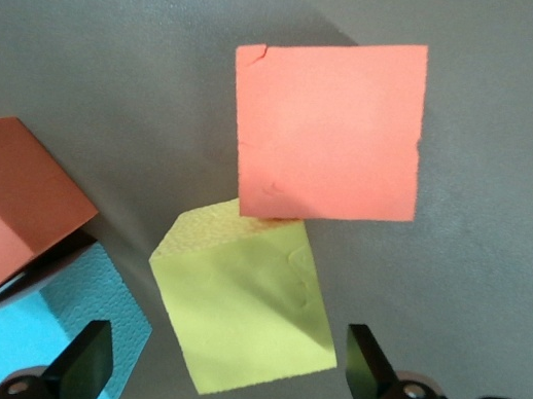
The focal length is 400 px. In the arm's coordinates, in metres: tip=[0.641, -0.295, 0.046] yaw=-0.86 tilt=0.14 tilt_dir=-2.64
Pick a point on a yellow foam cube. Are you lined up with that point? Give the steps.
Yellow foam cube: pixel (247, 302)
Going straight down, the gripper lands at: (230, 344)
Gap right in the picture ≈ 0.008 m
Gap up in the picture ≈ 0.023 m
Picture right, in the arm's axes = (cos(yaw), sin(yaw)) = (cos(-0.86), sin(-0.86)) = (0.652, -0.758)
Picture up, in the arm's axes = (-sin(yaw), cos(yaw)) = (0.758, 0.652)
Move = gap right × picture right + gap up × picture up = 0.008 × (0.652, -0.758) + 0.023 × (0.758, 0.652) = (0.023, 0.009) m
Target = tip + move = (0.641, -0.295) + (0.023, 0.009) = (0.664, -0.286) m
Length of the move = √(0.023² + 0.009²) = 0.025 m
Lined up (within 0.02 m)? 0.025 ≥ 0.02, so no
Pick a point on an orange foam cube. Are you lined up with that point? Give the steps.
Orange foam cube: pixel (329, 133)
Going straight down, the gripper lands at: (230, 344)
Gap right in the picture ≈ 0.037 m
Gap up in the picture ≈ 0.086 m
Picture right, in the arm's axes = (cos(yaw), sin(yaw)) = (cos(-0.86), sin(-0.86)) = (0.652, -0.758)
Picture up, in the arm's axes = (-sin(yaw), cos(yaw)) = (0.758, 0.652)
Move = gap right × picture right + gap up × picture up = 0.037 × (0.652, -0.758) + 0.086 × (0.758, 0.652) = (0.089, 0.028) m
Target = tip + move = (0.641, -0.295) + (0.089, 0.028) = (0.730, -0.267) m
Length of the move = √(0.089² + 0.028²) = 0.093 m
Lined up (within 0.02 m)? 0.093 ≥ 0.02, so no
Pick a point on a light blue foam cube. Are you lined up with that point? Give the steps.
Light blue foam cube: pixel (46, 328)
Going straight down, the gripper lands at: (230, 344)
Gap right in the picture ≈ -0.072 m
Gap up in the picture ≈ 0.011 m
Picture right, in the arm's axes = (cos(yaw), sin(yaw)) = (cos(-0.86), sin(-0.86)) = (0.652, -0.758)
Picture up, in the arm's axes = (-sin(yaw), cos(yaw)) = (0.758, 0.652)
Move = gap right × picture right + gap up × picture up = -0.072 × (0.652, -0.758) + 0.011 × (0.758, 0.652) = (-0.039, 0.062) m
Target = tip + move = (0.641, -0.295) + (-0.039, 0.062) = (0.602, -0.233) m
Length of the move = √((-0.039)² + 0.062²) = 0.073 m
Lined up (within 0.02 m)? 0.073 ≥ 0.02, so no
